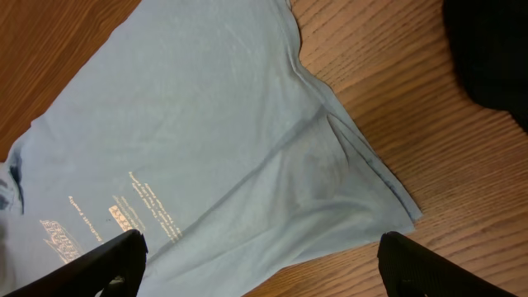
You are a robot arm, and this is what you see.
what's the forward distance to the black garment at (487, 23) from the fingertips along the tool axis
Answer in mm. It's 115 millimetres.
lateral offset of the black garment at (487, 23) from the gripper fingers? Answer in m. 0.14 metres right.
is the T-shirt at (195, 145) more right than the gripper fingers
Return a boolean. false
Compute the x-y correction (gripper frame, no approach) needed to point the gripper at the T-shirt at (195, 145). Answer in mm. The gripper should go 75 millimetres left and 50 millimetres down.
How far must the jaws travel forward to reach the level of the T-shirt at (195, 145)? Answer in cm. Roughly 20 centimetres.
